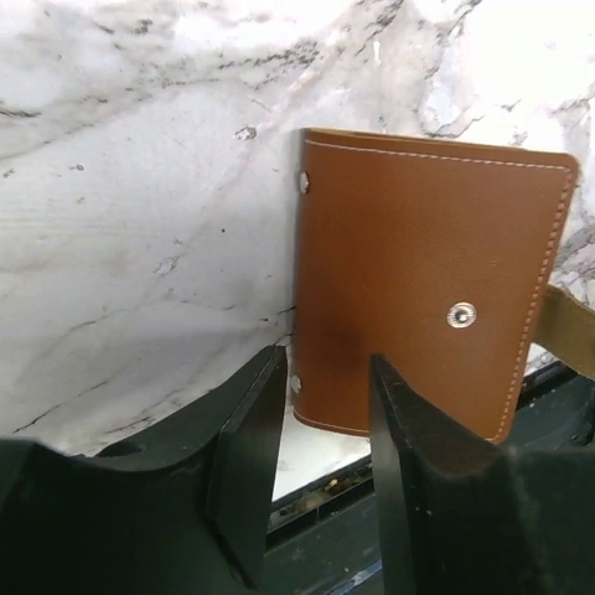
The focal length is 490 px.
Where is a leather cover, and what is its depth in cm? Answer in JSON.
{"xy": [418, 228], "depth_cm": 14.4}
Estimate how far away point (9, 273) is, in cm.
11.6
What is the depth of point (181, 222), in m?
0.14
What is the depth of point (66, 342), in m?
0.13
